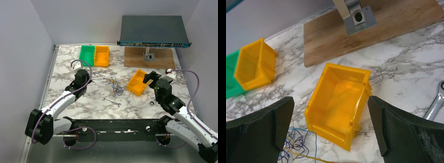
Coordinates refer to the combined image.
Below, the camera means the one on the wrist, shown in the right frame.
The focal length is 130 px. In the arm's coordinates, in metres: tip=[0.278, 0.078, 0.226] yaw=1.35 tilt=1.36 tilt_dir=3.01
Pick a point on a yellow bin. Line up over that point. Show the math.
Yellow bin: pixel (340, 102)
Where the gripper would land: (365, 126)
Offset right in the picture: about -0.064 m
Offset up in the picture: about 0.070 m
Picture right, in the arm's axes = (cos(yaw), sin(yaw)) = (cos(1.35), sin(1.35)) = (0.219, 0.976)
Picture up, in the arm's axes = (-sin(yaw), cos(yaw)) = (-0.976, 0.219)
Move = offset right * picture right + offset up * picture up = -0.064 * (0.219, 0.976) + 0.070 * (-0.976, 0.219) = (-0.082, -0.047) m
Target = tip + move = (0.278, 0.078) + (-0.082, -0.047) = (0.196, 0.031) m
Length of the move = sqrt((-0.082)^2 + (-0.047)^2) = 0.095 m
Lined up before the move (within 0.02 m)? 0.095 >= 0.02, so no
